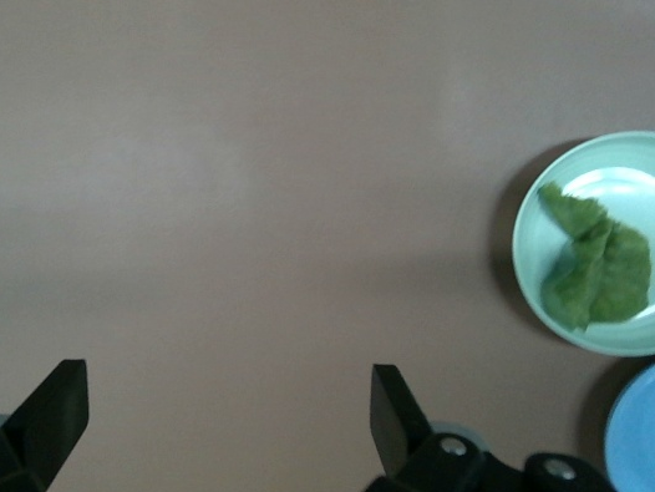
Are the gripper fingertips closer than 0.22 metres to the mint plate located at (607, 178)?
No
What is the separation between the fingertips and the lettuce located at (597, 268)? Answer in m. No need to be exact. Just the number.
0.41
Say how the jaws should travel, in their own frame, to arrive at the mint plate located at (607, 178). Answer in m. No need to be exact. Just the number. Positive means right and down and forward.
(0.33, -0.06, 0.28)
